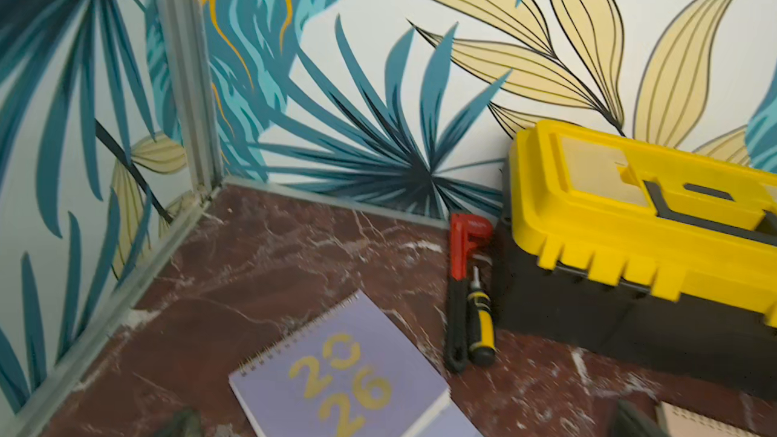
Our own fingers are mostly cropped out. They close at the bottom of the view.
1. 0.1m forward along the gripper axis — would that still leave it short of the yellow-handled screwdriver at (483,352)?
Yes
2. Please report the left/right offset of the yellow-handled screwdriver at (483,352) from the gripper. Give it in m. Answer in a sentence.
The off-center distance of the yellow-handled screwdriver at (483,352) from the gripper centerline is 0.080m right.
